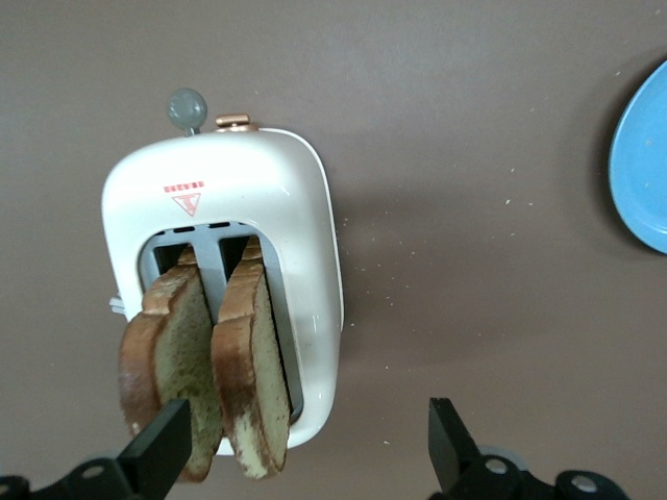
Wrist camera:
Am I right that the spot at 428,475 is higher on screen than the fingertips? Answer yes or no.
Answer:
No.
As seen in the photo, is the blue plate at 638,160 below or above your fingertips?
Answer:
Above.
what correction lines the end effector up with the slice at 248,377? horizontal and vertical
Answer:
Left by 3.1 cm, up by 0.3 cm.
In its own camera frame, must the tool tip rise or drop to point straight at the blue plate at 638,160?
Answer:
Up.
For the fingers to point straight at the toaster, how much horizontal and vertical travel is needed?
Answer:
Left by 6.5 cm, up by 9.2 cm.
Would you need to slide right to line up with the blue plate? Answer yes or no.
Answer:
Yes.
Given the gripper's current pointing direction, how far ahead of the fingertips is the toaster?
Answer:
7.8 cm.
